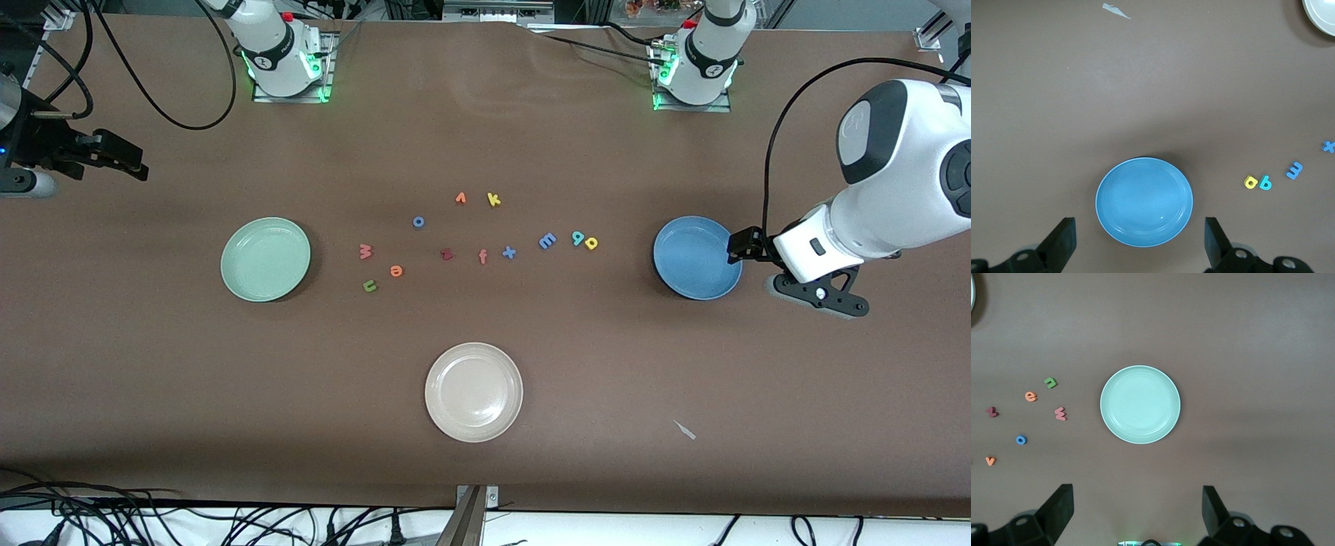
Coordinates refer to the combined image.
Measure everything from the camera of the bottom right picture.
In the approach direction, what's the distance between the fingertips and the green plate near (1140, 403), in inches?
About 16.0 inches, forward only.
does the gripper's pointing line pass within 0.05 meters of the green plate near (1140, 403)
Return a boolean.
true
